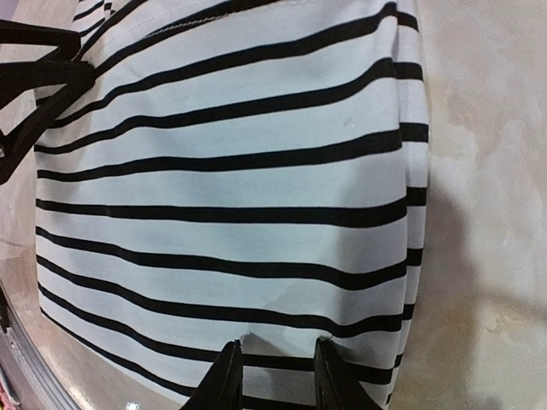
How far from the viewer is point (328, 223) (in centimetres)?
8.9

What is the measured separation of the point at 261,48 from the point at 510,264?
0.12 metres

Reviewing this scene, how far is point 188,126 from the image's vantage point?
0.11 metres

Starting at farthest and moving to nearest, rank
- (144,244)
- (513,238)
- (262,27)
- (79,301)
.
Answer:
(79,301) → (144,244) → (262,27) → (513,238)

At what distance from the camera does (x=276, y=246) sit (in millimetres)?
97

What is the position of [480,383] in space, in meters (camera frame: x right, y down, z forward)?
(0.074, 0.065, 0.073)

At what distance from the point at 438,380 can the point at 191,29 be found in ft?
0.56

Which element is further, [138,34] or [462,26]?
[138,34]

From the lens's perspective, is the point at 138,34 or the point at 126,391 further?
the point at 126,391

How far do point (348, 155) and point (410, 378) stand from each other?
82mm

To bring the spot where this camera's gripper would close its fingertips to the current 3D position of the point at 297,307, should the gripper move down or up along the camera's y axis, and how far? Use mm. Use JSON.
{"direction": "up", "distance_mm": 18}

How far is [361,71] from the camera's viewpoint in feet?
0.28

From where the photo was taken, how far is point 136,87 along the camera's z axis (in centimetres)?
12.1

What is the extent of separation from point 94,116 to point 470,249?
0.603 feet

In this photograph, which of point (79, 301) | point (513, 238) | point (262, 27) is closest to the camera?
point (513, 238)

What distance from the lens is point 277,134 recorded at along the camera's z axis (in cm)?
9.6

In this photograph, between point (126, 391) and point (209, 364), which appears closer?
point (209, 364)

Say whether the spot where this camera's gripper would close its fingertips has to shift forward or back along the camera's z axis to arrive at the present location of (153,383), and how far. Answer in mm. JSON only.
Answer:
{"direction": "forward", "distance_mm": 33}

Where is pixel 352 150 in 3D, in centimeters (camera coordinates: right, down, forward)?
(2.4, -1.6, 8.6)

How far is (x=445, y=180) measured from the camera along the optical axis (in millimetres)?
80

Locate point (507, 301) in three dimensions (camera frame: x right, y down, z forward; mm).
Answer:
(76, 32, 71)

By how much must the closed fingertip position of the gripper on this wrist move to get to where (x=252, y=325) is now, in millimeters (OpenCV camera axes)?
(-10, -8, 9)

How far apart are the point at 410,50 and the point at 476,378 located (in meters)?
0.12

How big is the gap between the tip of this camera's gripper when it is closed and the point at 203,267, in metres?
0.04

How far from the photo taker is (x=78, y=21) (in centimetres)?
15.5

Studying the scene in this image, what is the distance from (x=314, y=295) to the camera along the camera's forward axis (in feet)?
0.30

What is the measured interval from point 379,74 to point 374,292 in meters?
0.07
